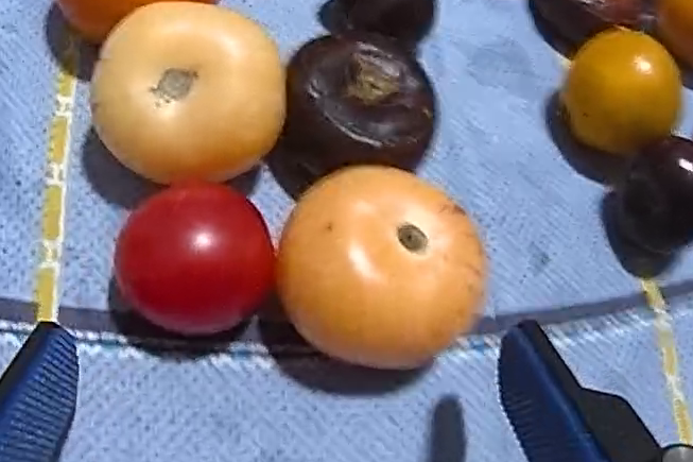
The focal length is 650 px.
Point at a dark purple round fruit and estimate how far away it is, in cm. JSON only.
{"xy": [670, 189], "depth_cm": 14.9}
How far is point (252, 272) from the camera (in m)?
0.121
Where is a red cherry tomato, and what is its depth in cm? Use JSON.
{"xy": [194, 258], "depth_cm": 11.6}
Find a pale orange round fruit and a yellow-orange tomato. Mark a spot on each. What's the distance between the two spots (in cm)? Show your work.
Pale orange round fruit: at (380, 267), depth ≈ 11.9 cm
Yellow-orange tomato: at (619, 91), depth ≈ 16.1 cm
Offset across the image ≈ 8.3 cm
Depth offset = 16.1 − 11.9 = 4.2 cm
Total distance = √(offset across the image² + depth offset²) = √(8.3² + 4.2²) = 9.3 cm
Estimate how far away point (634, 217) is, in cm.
15.7
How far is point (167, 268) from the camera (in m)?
0.115
